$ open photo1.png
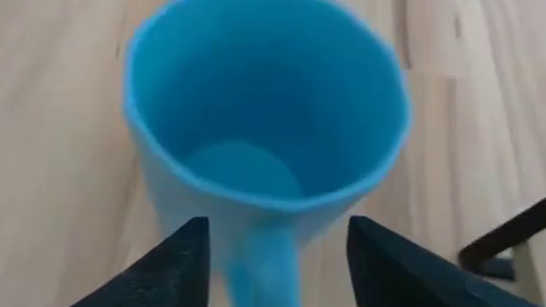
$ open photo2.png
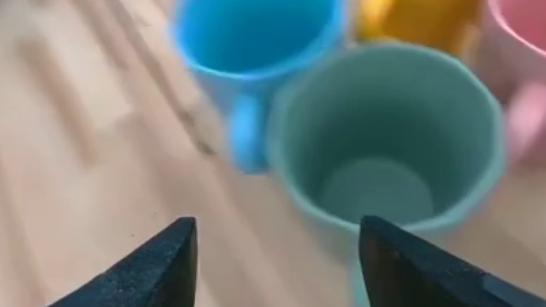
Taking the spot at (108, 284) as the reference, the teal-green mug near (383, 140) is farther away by 176 millimetres.
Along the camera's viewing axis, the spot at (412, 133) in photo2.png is 226 millimetres out.
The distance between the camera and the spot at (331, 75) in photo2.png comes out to 201 millimetres.
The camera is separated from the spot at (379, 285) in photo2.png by 95 millimetres.
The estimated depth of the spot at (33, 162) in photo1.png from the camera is 206 millimetres.
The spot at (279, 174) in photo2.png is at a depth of 176 millimetres.
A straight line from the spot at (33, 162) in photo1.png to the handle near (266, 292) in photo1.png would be 145 millimetres long.
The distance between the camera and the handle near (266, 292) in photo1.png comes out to 121 millimetres.
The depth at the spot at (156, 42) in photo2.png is 425 millimetres.
